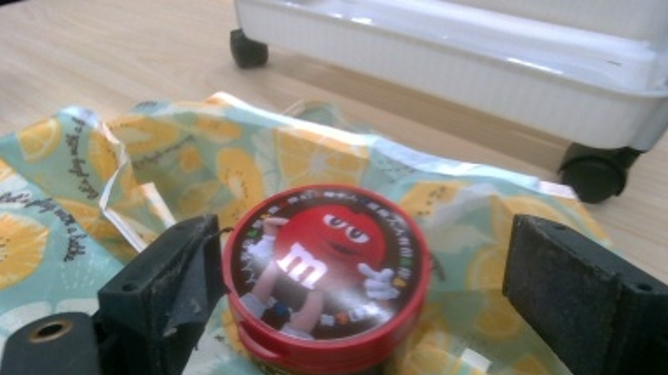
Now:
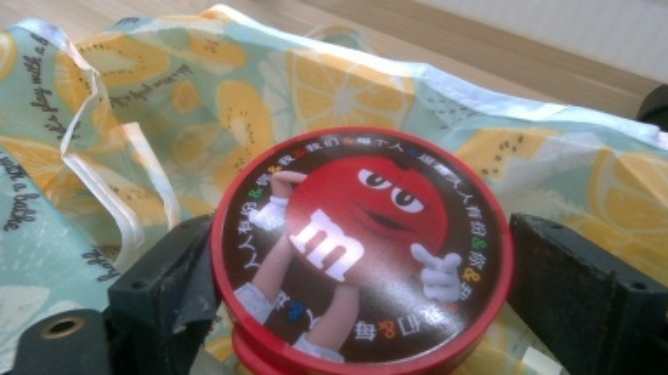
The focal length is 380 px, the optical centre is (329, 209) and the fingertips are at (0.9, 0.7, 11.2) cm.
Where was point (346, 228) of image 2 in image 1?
[315, 254]
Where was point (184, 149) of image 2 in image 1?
[188, 202]
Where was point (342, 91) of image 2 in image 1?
[315, 157]
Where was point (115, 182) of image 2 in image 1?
[140, 229]
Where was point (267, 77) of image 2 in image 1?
[258, 147]
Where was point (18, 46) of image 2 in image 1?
[62, 127]
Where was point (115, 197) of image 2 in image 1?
[141, 241]
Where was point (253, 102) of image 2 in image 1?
[247, 164]
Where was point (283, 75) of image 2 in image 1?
[270, 145]
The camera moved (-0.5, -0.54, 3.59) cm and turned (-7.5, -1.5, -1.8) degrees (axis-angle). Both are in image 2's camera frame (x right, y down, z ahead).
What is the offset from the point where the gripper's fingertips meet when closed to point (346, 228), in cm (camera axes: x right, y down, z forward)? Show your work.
In image 1: (315, 254)
Lens distortion: small
Without the rotation = (315, 254) rotated by (7.5, 1.5, 1.8) degrees = (324, 204)
Parallax in y = 204 - 228 = -24 px
Pixels from centre = 204 - 209 = -5 px
Depth = (focal length × move down - pixels from centre × move ahead) / parallax = (380 × (-0.54) - (-5) × 3.59) / (-24) = (-205.2 - (-17.95)) / (-24) = -187.25 / (-24) = 7.8 cm
Right of the camera = (x - centre x) × depth / focal length = (346 - 329) × 7.8 / 380 = 0.3 cm
Down from the camera = (y - centre y) × depth / focal length = (228 - 209) × 7.8 / 380 = 0.4 cm
From the fingertips = (right, down, depth) - fingertips = (0.3, 0.4, 7.8) - (0.9, 0.7, 11.2) = (-0.6, -0.3, -3.4) cm
Would the fingertips close on that exact spot? maybe
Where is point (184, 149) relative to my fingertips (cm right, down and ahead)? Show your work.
In image 1: (188, 202)
Lens distortion: small
Without the rotation = (188, 202) rotated by (7.5, 1.5, 1.8) degrees = (199, 148)
Parallax in x = 199 - 184 = 15 px
Pixels from centre = 199 - 329 = -130 px
Depth = (focal length × move right - pixels from centre × move ahead) / parallax = (380 × (-0.5) - (-130) × 3.59) / 15 = (-190 - (-466.7)) / 15 = 276.7 / 15 = 18.4 cm
Right of the camera = (x - centre x) × depth / focal length = (184 - 329) × 18.4 / 380 = -7.0 cm
Down from the camera = (y - centre y) × depth / focal length = (149 - 209) × 18.4 / 380 = -2.9 cm
From the fingertips = (right, down, depth) - fingertips = (-7.0, -2.9, 18.4) - (0.9, 0.7, 11.2) = (-7.9, -3.6, 7.2) cm
Would the fingertips close on that exact spot? no
